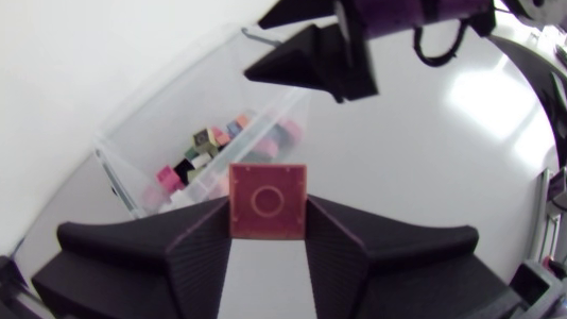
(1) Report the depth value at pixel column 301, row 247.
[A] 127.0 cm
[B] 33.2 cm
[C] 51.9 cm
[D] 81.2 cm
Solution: [B]
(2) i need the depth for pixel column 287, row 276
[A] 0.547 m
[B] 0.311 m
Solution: [B]
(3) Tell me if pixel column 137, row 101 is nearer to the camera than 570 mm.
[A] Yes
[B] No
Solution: [A]
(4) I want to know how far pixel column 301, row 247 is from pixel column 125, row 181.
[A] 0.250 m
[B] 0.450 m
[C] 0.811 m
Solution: [A]
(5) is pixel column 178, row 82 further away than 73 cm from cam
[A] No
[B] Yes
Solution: [A]
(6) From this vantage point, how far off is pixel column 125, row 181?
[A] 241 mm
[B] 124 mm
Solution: [A]
